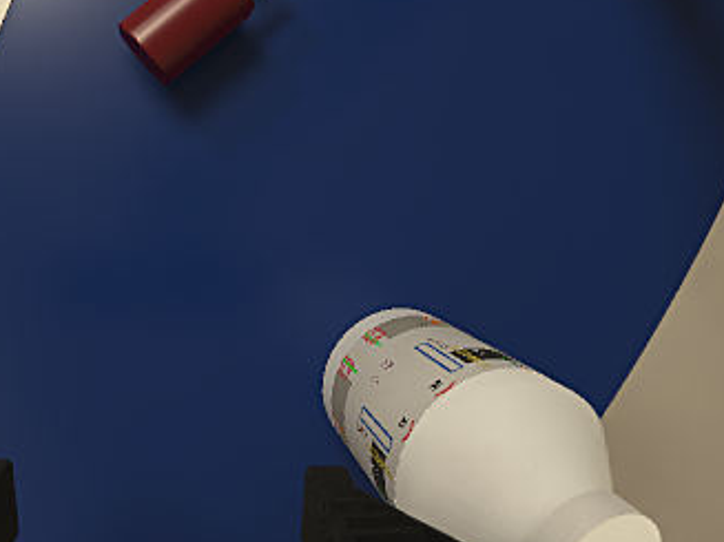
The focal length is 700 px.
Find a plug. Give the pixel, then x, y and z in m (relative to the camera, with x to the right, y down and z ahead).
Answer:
(193,12), at (-0.051, -0.083, 0.209)

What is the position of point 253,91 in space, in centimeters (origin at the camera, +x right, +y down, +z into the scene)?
(-3.9, -6.7, 25.3)

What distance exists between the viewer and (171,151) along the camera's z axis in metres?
0.247

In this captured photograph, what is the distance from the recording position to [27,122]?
23.0cm

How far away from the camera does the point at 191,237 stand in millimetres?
253

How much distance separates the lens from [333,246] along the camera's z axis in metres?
0.269

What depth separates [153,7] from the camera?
0.207 m

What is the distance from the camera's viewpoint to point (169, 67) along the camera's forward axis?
213 mm

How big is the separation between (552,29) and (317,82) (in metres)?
0.109

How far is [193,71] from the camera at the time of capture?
245mm

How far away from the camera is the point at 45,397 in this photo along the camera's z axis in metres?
0.245

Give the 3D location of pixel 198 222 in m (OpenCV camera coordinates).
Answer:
(-0.060, -0.018, 0.253)

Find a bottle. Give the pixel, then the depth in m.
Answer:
(488, 454), 0.166 m
